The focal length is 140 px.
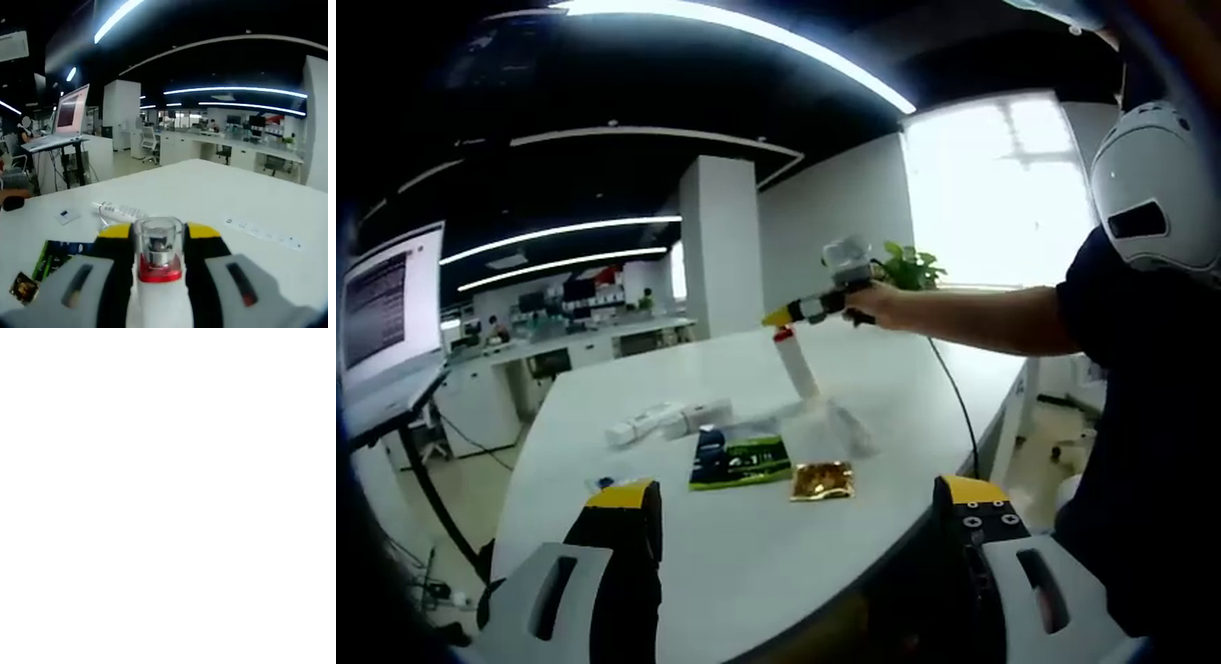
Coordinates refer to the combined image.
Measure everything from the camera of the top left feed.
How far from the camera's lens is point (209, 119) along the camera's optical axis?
4736 millimetres

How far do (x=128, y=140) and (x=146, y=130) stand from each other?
1.439m

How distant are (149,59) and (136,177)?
11.080 ft

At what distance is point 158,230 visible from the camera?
0.298 feet

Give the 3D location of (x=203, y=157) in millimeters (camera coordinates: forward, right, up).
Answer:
(2970, 833, 136)

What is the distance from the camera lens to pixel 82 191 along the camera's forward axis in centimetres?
45.9

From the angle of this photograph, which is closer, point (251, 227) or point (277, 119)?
point (251, 227)

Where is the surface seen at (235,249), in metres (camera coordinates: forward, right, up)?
(0.239, 0.156, -0.183)

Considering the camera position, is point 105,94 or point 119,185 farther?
point 105,94

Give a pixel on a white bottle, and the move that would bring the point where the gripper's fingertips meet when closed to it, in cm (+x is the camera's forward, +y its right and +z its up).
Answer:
(157, 272), offset (-4.6, -0.9, -2.6)

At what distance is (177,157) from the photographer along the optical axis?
2.843 m

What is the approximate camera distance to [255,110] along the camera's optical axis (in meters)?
4.042

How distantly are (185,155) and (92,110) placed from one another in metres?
4.102

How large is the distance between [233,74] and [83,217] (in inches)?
169.55

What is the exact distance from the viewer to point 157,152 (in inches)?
140.66

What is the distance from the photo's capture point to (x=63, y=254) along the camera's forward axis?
186mm

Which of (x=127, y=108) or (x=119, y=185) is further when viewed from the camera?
(x=127, y=108)

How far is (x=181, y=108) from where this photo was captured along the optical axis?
15.792ft
